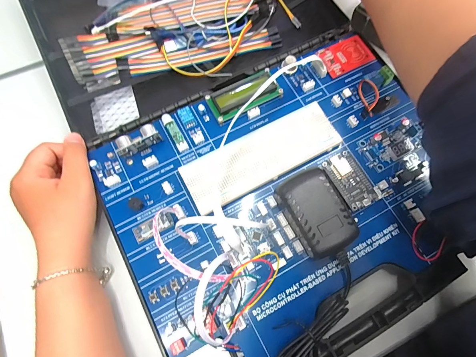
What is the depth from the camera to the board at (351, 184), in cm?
26.6
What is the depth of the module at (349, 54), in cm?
32.0
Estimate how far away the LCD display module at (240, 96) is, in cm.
29.4
